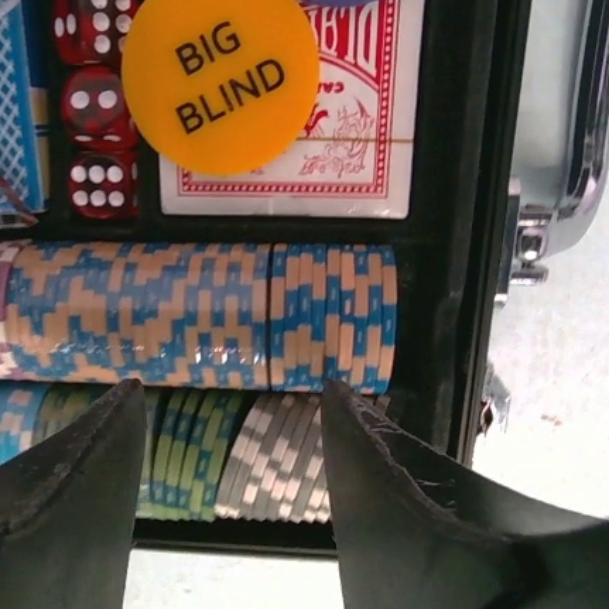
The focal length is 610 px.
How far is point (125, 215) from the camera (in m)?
0.166
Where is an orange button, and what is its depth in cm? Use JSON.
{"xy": [219, 55], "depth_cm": 14.7}
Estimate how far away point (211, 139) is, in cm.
15.4
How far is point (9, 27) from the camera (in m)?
0.151
